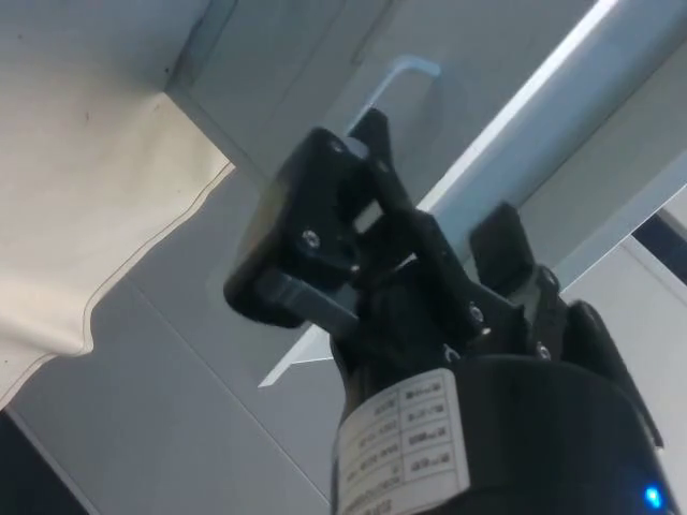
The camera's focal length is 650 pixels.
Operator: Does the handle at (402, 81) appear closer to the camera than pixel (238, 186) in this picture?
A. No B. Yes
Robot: B
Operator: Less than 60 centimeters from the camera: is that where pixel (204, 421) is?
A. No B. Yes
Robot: A
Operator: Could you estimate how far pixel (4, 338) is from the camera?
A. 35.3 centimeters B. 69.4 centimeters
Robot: B
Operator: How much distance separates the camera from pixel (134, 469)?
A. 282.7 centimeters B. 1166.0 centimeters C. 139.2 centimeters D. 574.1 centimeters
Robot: C
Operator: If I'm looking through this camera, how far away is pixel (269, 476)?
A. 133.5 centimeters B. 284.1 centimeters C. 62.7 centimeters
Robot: A
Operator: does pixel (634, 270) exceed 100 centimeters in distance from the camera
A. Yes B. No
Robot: A
